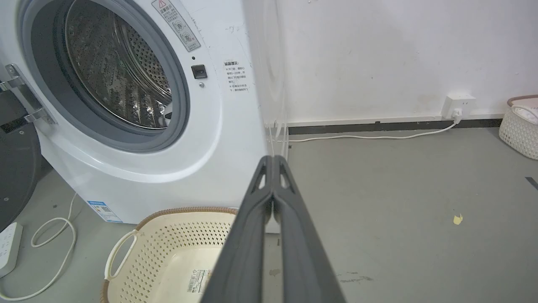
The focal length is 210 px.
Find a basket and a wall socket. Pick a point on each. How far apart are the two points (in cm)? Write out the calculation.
Basket: at (163, 272), depth: about 54.3 cm
Wall socket: at (462, 101), depth: about 76.5 cm
Offset across the image: about 116.0 cm
Depth offset = 76.5 - 54.3 = 22.2 cm
Total distance = sqrt(offset across the image^2 + depth offset^2) = sqrt(116.0^2 + 22.2^2) = 118.1 cm
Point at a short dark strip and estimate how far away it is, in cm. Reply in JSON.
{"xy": [376, 126], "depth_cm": 89.2}
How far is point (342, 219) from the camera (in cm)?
61.2
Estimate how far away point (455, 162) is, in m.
0.72
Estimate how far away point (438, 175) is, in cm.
68.8
